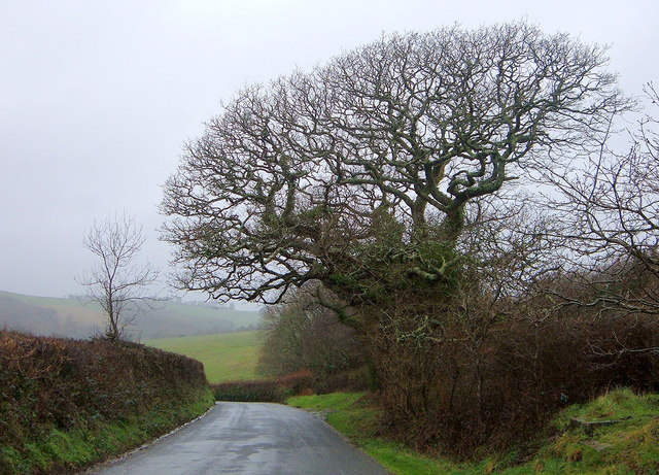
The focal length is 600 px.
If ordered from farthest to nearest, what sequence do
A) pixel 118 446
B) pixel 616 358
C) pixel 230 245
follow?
pixel 230 245 > pixel 118 446 > pixel 616 358

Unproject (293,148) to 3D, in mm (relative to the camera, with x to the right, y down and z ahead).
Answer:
(-1315, -3278, 22141)

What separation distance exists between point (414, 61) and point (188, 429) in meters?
15.6

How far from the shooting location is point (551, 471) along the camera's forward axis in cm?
942

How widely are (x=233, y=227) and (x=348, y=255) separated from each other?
4.21 m

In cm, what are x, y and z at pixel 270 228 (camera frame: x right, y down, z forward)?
(-205, -32, 2070)

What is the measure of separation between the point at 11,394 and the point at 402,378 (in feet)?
30.8

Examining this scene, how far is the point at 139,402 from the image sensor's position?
1950cm

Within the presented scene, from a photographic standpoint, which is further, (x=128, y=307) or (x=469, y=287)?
(x=128, y=307)

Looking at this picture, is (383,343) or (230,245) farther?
(230,245)

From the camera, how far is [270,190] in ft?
71.8

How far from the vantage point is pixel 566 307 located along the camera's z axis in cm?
1203

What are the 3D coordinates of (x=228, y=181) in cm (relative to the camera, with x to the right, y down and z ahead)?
(-369, -202, 2178)

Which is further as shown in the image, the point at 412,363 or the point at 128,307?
the point at 128,307

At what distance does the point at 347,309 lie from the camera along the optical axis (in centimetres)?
2800

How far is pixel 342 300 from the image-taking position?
23.0 metres

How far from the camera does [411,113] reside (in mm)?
21938

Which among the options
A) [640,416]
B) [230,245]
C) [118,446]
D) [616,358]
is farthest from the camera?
[230,245]

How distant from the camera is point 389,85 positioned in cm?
2172

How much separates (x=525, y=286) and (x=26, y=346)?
1079 centimetres

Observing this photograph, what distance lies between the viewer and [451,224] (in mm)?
21953

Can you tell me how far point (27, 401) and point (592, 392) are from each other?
10943 millimetres

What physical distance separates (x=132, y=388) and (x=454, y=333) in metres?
10.6
